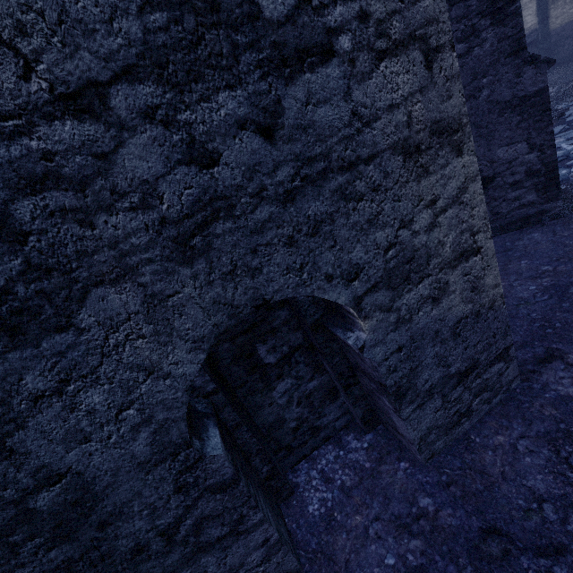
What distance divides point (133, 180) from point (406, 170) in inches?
56.0

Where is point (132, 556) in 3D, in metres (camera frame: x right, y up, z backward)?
(-0.84, -1.48, -1.57)

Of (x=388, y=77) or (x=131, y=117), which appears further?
(x=388, y=77)

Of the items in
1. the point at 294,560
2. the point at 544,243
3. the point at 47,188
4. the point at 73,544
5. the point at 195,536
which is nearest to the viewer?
the point at 47,188

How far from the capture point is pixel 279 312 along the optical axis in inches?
95.0

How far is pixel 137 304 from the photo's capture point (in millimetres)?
1297

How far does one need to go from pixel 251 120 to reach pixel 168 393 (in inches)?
53.9

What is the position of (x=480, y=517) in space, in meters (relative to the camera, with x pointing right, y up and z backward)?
(1.32, -1.57, -1.95)

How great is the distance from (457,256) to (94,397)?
89.4 inches

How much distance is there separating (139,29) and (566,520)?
3.40 metres

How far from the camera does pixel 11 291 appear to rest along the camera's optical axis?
1.12 m

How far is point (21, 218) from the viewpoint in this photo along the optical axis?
1085 mm

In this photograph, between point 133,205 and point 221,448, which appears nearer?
point 133,205

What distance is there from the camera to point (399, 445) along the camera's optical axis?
2586mm

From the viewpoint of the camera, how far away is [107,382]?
1.33 m

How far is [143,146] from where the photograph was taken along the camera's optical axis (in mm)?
1173

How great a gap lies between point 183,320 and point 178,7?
128 cm

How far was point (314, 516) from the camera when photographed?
2.40m

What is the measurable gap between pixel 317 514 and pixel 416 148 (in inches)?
112

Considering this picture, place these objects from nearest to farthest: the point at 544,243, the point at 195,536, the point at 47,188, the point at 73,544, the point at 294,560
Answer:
the point at 47,188 → the point at 73,544 → the point at 195,536 → the point at 294,560 → the point at 544,243

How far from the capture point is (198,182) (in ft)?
4.18

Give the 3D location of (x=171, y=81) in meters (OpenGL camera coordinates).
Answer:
(-0.47, 0.83, -1.16)

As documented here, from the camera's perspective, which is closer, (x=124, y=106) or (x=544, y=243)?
(x=124, y=106)
